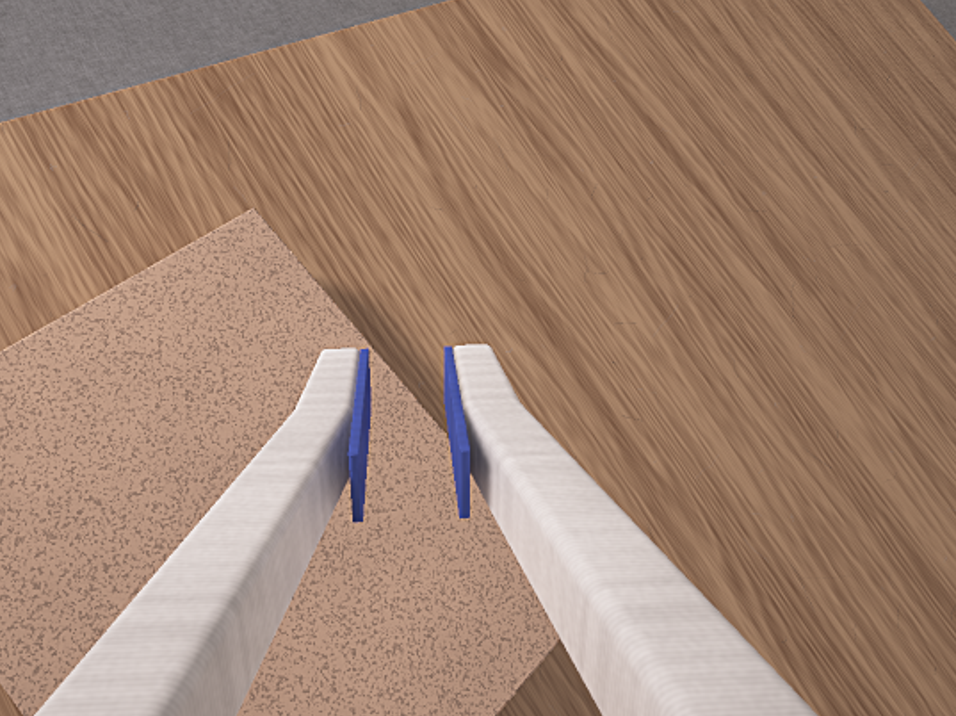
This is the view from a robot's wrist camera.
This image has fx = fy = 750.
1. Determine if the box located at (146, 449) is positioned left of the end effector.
yes
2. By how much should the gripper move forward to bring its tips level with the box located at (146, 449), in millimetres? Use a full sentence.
Looking down the gripper's axis, the fingertips are behind the box located at (146, 449) by 65 mm.
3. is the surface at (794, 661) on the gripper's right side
yes
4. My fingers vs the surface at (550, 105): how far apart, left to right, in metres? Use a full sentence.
For the fingers to line up with the surface at (550, 105), the hand should shift 0.071 m right.
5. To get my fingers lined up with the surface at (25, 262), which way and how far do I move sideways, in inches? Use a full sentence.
For the fingers to line up with the surface at (25, 262), the hand should shift 5.0 in left.
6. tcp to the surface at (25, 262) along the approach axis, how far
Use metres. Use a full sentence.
Along where the gripper points, the separation between its tips and the surface at (25, 262) is 0.126 m.
